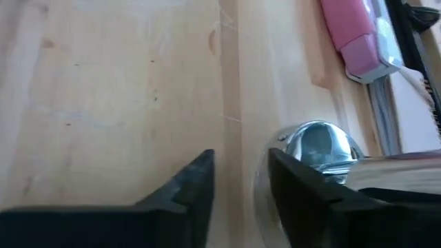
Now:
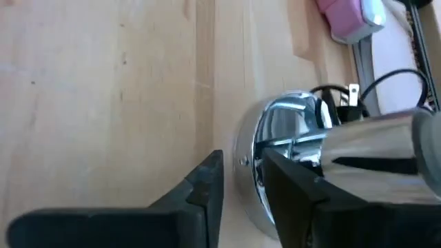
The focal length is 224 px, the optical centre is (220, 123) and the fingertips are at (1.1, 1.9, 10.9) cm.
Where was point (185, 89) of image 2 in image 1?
[214, 122]
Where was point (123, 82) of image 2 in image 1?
[154, 118]
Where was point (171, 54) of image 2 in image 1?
[200, 88]
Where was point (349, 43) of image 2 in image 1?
[364, 83]
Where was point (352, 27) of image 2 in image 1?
[367, 67]
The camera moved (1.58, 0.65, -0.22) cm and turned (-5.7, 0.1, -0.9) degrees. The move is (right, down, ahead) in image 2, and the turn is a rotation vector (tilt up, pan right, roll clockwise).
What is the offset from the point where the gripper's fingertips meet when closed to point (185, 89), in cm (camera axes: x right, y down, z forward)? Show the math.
Match in image 1: (214, 122)
Lens distortion: small
Corrected for the turn = (214, 122) rotated by (5.7, -0.1, 0.9) degrees = (214, 100)
Parallax in x = 214 − 185 = 29 px
Pixels from centre = 214 − 220 = -6 px
Depth = (focal length × move right − pixels from centre × move ahead) ÷ parallax = (224 × 1.58 − (-6) × (-0.22)) ÷ 29 = (353.92 − 1.32) ÷ 29 = 352.6 ÷ 29 = 12.2 cm
Right of the camera = (x − centre x) × depth ÷ focal length = (185 − 220) × 12.2 ÷ 224 = -1.9 cm
Down from the camera = (y − centre y) × depth ÷ focal length = (89 − 123) × 12.2 ÷ 224 = -1.9 cm
Offset = (right, down, depth) − fingertips = (-1.9, -1.9, 12.2) − (1.1, 1.9, 10.9) = (-3.0, -3.8, 1.3) cm
Between the fingers? no
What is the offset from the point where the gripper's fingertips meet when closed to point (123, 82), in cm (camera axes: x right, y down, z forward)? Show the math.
Match in image 1: (154, 118)
Lens distortion: small
Corrected for the turn = (154, 118) rotated by (5.7, -0.1, 0.9) degrees = (153, 95)
Parallax in x = 153 − 123 = 30 px
Pixels from centre = 153 − 220 = -67 px
Depth = (focal length × move right − pixels from centre × move ahead) ÷ parallax = (224 × 1.58 − (-67) × (-0.22)) ÷ 30 = (353.92 − 14.74) ÷ 30 = 339.18 ÷ 30 = 11.3 cm
Right of the camera = (x − centre x) × depth ÷ focal length = (123 − 220) × 11.3 ÷ 224 = -4.9 cm
Down from the camera = (y − centre y) × depth ÷ focal length = (82 − 123) × 11.3 ÷ 224 = -2.1 cm
Offset = (right, down, depth) − fingertips = (-4.9, -2.1, 11.3) − (1.1, 1.9, 10.9) = (-6.0, -4.0, 0.4) cm
Between the fingers? no
